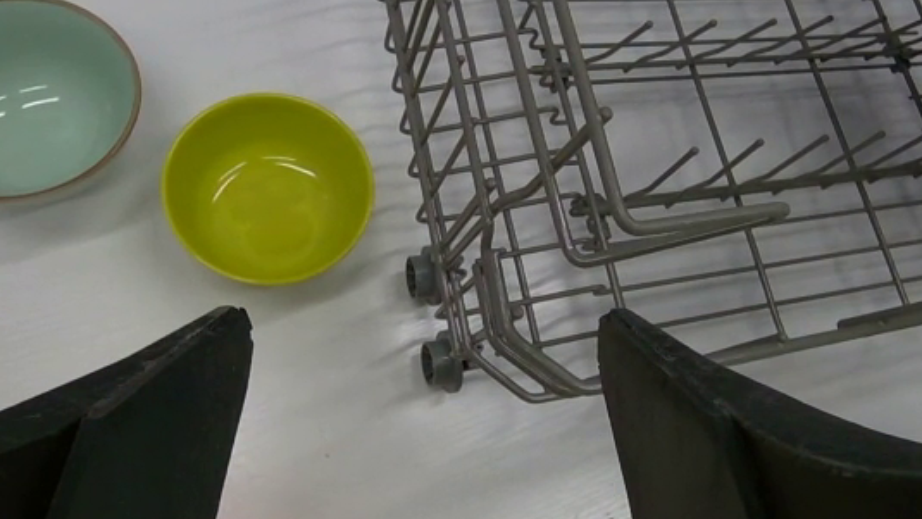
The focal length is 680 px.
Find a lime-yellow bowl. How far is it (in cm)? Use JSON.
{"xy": [266, 181], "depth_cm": 40.9}
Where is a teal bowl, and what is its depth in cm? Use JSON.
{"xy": [18, 83], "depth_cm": 37.3}
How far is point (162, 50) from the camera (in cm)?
43.1
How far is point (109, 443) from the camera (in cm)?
8.8
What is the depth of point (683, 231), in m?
0.209
